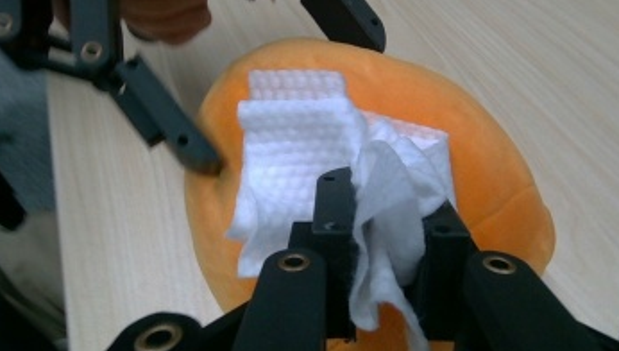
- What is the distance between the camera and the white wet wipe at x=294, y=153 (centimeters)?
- 10.5 centimeters
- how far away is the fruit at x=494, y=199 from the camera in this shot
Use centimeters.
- 10.4 centimeters
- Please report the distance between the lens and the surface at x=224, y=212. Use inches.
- 4.3 inches
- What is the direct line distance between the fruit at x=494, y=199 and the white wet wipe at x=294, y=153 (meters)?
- 0.057 meters
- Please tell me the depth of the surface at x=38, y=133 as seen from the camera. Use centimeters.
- 122.6 centimeters
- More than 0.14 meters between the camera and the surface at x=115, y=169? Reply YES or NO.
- YES
